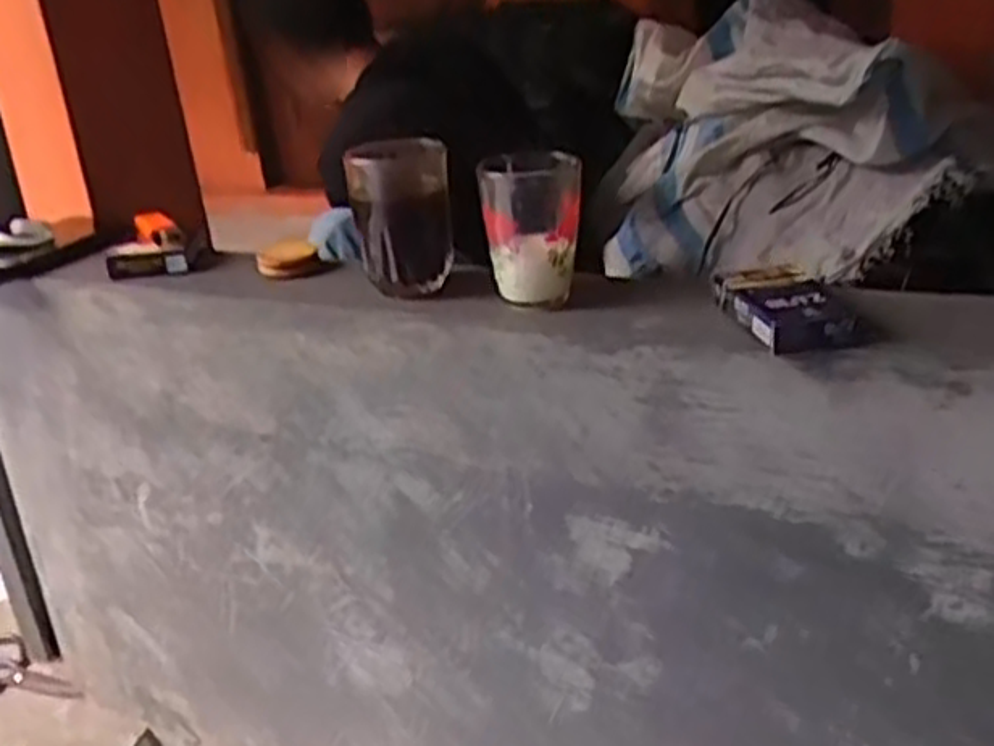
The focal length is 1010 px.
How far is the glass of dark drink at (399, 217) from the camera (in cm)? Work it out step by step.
Opposite edges: (393, 139), (406, 298)
True size ~ 11.4 cm
Size in pixels = sqrt((406 - 393)**2 + (298 - 139)**2) = 160 px
Distance from the camera = focal length * true size / size in pixels = 1010 * 11.4 / 160 = 72.0 cm
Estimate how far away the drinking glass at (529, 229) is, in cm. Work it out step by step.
Opposite edges: (529, 151), (529, 305)
True size ~ 10.6 cm
Size in pixels = 305 - 151 = 154 px
Distance from the camera = focal length * true size / size in pixels = 1010 * 10.6 / 154 = 69.5 cm
